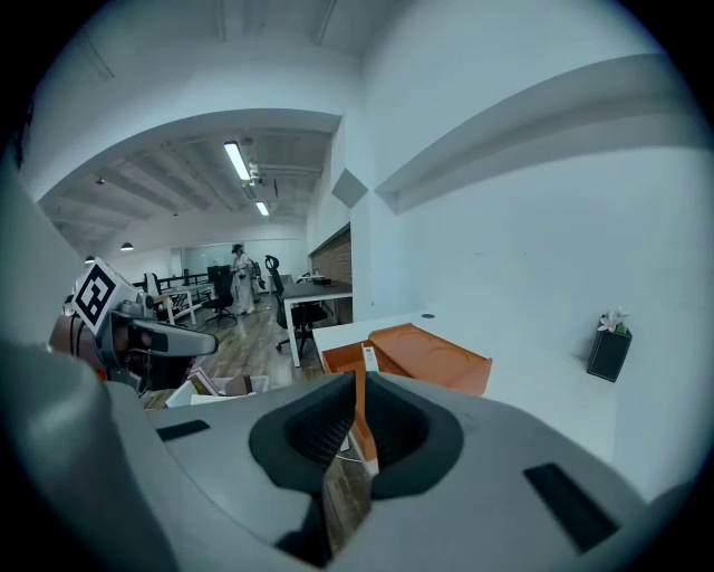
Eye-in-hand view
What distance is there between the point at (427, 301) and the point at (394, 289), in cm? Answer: 30
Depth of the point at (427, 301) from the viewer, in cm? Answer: 90
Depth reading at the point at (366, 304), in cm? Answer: 122
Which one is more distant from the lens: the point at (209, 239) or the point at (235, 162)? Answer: point at (209, 239)
